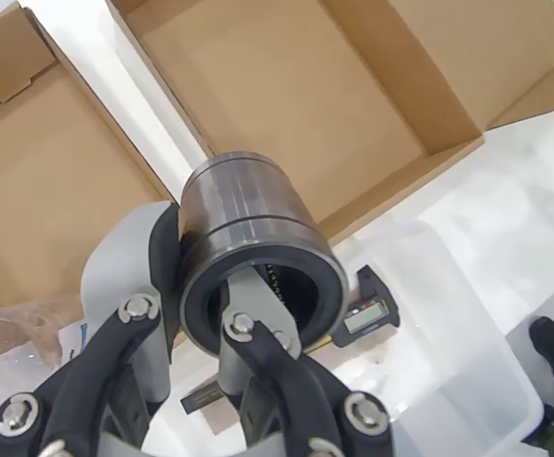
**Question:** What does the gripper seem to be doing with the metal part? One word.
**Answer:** Grasping

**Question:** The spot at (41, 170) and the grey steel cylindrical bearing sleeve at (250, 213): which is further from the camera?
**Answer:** spot at (41, 170)

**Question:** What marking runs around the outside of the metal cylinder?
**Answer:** A dark groove line

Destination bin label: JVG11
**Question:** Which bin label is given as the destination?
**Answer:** The destination bin label is JVG11.

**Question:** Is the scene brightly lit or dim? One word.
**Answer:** Bright

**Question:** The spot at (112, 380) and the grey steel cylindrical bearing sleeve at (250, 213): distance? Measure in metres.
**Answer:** 0.068

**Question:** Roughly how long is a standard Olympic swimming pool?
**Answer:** 50 metres

